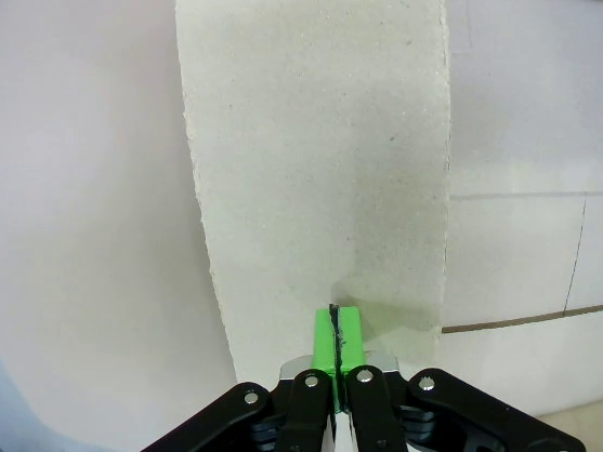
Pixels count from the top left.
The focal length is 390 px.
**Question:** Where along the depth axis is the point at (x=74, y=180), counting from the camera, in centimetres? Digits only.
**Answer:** 25.4

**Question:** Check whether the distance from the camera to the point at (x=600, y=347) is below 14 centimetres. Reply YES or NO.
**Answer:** NO

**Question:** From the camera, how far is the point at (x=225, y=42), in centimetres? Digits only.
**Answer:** 13.7

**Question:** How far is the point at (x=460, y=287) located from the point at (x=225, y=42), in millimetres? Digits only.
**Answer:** 206

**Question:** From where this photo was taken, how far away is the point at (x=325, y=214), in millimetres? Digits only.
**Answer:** 145

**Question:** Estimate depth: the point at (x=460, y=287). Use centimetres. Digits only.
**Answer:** 24.6

